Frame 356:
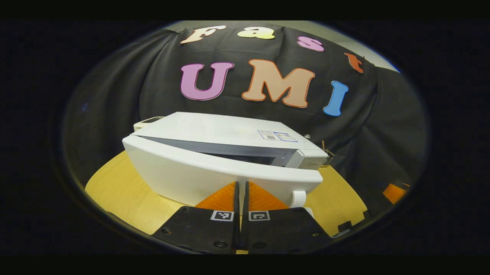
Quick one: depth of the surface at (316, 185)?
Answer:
5.6 inches
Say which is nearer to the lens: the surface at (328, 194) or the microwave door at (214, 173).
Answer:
The microwave door at (214, 173)
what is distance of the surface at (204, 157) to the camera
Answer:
5.5 inches
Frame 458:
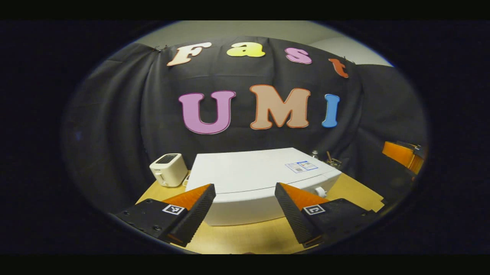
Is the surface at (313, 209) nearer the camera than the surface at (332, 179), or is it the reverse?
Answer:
The surface at (313, 209)
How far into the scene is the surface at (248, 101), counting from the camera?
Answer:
23.0 inches
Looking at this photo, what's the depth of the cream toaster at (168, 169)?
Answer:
17.7 inches
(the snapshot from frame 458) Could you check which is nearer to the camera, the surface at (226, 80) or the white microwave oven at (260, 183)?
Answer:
The white microwave oven at (260, 183)
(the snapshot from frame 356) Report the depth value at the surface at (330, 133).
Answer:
22.8 inches
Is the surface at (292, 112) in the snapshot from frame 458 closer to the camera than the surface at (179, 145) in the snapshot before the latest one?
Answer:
No
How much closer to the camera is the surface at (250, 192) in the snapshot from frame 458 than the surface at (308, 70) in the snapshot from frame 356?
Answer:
10.0 inches
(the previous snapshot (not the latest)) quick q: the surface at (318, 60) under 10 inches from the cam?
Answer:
No
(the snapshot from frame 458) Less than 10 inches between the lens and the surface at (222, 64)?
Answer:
No
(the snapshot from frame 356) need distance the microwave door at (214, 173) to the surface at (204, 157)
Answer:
1.0 inches
